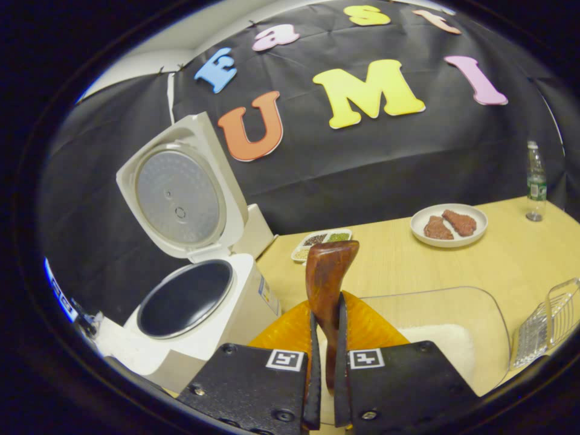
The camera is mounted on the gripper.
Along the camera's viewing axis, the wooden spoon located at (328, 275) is eleven centimetres out.
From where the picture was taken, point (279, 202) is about eighty centimetres away.
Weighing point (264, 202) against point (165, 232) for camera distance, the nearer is point (165, 232).
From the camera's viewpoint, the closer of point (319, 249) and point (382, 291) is point (319, 249).
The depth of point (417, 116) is forty-six centimetres.
